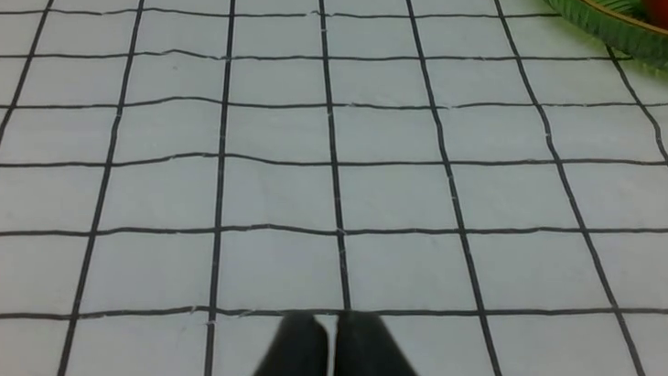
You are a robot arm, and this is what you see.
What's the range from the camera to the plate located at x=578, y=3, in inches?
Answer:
16.1 in
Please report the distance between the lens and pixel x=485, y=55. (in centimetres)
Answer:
41.8 cm
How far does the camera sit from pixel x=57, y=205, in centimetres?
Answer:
32.8 cm
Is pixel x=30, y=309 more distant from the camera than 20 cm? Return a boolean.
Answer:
true
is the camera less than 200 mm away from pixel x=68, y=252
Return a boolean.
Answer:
false
